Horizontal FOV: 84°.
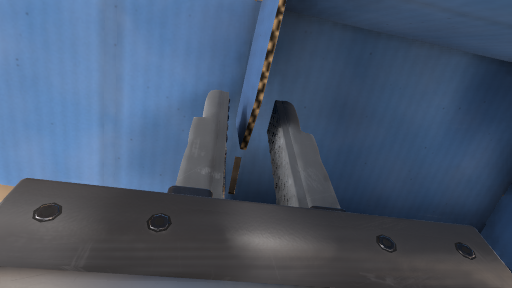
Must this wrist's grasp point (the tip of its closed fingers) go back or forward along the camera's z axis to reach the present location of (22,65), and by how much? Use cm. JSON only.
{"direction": "forward", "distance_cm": 1.9}

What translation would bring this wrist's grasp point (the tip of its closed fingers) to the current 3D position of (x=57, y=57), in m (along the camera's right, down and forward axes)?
(-0.114, -0.035, 0.019)

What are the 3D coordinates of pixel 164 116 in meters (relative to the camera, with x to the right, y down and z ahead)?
(-0.061, -0.018, 0.190)

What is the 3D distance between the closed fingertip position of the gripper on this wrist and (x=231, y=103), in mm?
42

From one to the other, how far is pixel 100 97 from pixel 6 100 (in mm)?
56

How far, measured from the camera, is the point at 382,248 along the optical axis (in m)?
0.06

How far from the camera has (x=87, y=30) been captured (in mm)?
167

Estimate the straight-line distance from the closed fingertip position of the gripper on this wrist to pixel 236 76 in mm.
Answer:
43

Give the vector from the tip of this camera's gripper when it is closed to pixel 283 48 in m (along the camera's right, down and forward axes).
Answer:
(0.021, -0.043, 0.028)

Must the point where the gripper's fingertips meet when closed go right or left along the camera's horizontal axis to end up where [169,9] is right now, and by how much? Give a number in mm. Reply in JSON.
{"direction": "left", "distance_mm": 46}

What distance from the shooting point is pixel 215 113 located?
0.12 m

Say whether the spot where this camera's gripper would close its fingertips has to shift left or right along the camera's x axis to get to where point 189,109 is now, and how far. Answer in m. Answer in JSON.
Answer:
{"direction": "left", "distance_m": 0.040}

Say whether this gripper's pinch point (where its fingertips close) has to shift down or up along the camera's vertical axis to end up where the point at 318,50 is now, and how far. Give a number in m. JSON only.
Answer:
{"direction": "up", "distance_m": 0.043}

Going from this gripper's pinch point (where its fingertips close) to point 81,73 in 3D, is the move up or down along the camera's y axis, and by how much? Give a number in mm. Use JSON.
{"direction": "up", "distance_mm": 26}

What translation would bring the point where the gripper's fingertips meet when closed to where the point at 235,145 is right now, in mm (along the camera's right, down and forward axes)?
(-11, 18, 51)

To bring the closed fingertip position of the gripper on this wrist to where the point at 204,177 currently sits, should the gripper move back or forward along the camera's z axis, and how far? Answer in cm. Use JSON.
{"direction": "back", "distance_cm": 6.3}

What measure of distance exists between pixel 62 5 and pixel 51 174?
0.11 meters

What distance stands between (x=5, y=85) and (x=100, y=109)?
0.06m

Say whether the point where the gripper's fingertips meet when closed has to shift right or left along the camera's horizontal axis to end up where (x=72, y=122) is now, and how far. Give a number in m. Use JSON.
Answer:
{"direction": "left", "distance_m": 0.116}

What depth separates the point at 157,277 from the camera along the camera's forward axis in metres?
0.05
